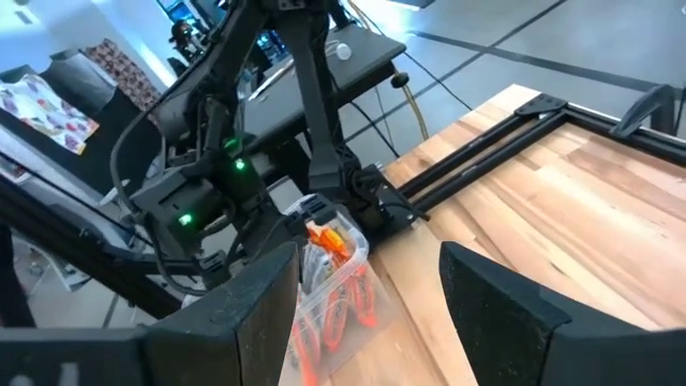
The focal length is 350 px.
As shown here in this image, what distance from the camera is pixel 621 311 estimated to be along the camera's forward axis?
0.35 metres

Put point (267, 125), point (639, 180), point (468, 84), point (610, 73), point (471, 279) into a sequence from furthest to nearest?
1. point (468, 84)
2. point (610, 73)
3. point (267, 125)
4. point (639, 180)
5. point (471, 279)

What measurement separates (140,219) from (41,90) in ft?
15.40

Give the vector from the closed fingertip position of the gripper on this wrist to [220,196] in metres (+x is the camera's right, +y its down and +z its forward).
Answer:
(-0.134, -0.017, 0.247)

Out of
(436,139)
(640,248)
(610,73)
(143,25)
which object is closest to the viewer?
(640,248)

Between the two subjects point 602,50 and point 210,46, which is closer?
point 210,46

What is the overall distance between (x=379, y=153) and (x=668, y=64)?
1.55m

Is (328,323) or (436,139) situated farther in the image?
(436,139)

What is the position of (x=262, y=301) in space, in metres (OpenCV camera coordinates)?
(-0.016, 0.022, 0.070)

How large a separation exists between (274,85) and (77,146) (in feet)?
12.39

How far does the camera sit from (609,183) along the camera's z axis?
0.46 m

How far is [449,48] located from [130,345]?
3.44m

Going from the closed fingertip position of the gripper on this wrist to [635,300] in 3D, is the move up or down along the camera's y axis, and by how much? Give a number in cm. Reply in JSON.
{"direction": "down", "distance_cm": 9.1}

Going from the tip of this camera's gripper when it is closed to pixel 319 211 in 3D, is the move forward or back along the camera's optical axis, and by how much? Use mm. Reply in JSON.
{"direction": "forward", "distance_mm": 325}

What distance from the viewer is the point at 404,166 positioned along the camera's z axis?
2.323 ft

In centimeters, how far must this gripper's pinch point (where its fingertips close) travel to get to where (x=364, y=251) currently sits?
29.3

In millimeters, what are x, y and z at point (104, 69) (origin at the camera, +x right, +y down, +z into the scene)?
(-3182, -1697, 4636)

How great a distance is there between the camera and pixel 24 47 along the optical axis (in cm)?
402.8

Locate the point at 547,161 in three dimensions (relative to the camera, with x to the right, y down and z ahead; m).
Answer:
(0.323, -0.053, 0.540)

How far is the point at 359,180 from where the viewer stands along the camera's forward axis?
54.5cm

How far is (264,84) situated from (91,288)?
3.14 metres

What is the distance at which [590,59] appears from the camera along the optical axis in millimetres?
2037

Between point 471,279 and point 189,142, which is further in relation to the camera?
point 189,142

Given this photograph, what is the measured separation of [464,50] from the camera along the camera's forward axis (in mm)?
2899

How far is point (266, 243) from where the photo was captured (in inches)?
14.34

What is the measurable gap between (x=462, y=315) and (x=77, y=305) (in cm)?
395.5

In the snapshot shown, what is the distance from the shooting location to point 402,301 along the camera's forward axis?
0.49 m
